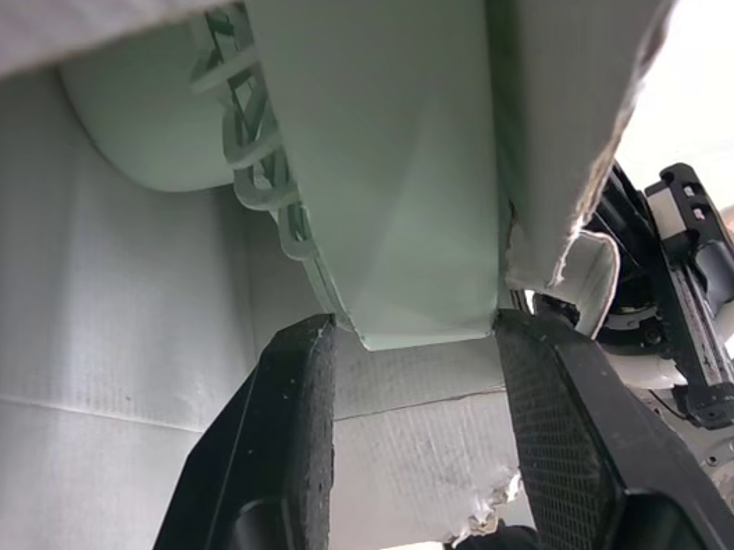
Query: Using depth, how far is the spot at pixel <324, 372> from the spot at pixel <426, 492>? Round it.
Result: 4 inches
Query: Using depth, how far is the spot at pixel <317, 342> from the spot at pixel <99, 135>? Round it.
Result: 3 inches
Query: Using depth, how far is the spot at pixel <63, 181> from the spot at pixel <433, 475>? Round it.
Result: 5 inches
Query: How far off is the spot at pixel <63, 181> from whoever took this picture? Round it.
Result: 4 inches
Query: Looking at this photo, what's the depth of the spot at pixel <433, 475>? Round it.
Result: 7 inches
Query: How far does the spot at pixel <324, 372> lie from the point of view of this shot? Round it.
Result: 3 inches
